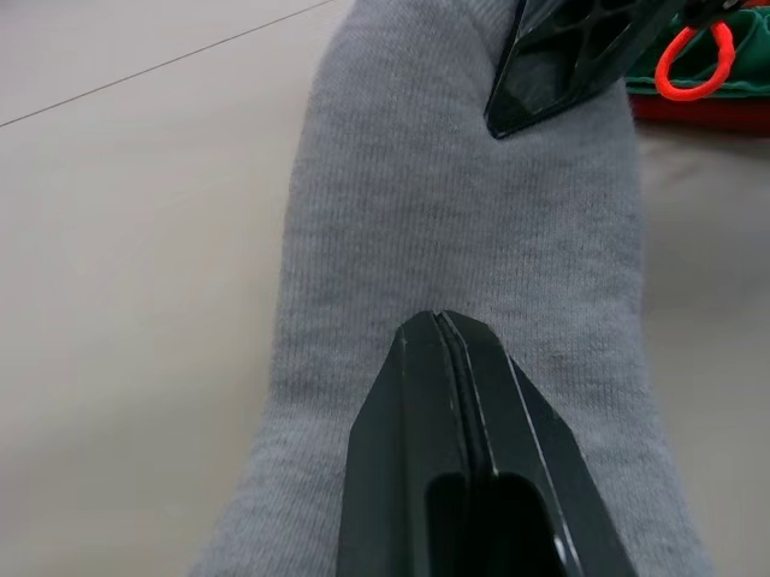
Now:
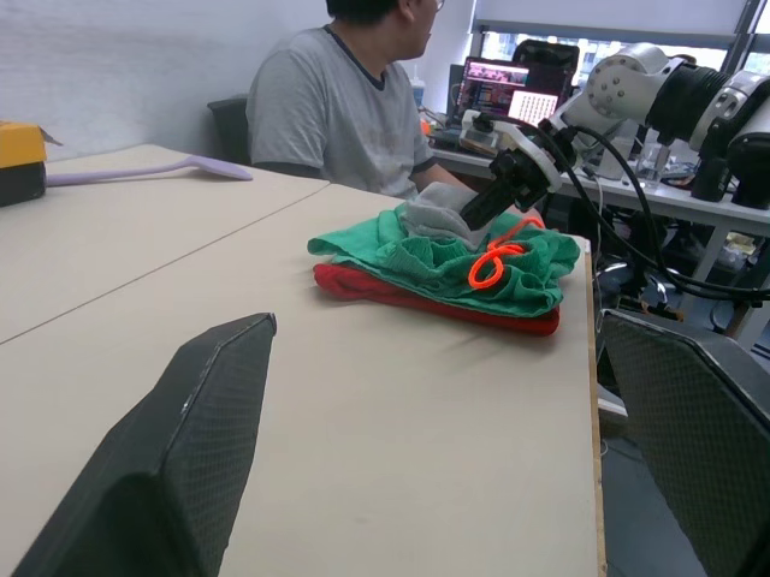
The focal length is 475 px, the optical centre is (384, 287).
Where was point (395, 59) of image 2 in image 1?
out of view
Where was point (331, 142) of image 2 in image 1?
out of view
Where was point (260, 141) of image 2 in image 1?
out of view
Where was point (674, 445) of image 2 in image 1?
on the gripper
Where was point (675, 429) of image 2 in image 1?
on the gripper
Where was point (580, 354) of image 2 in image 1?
out of view
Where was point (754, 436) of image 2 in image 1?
on the gripper
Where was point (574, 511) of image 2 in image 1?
out of view
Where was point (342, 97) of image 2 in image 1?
out of view
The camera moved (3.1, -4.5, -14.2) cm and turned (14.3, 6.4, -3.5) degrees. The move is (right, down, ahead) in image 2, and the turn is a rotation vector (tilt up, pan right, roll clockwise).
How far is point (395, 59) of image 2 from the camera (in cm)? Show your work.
Same point in image 1: out of view, so can't triangulate
Estimated depth ≈ 98.7 cm
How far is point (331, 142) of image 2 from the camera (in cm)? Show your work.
Same point in image 1: out of view, so can't triangulate
Estimated depth ≈ 90.9 cm
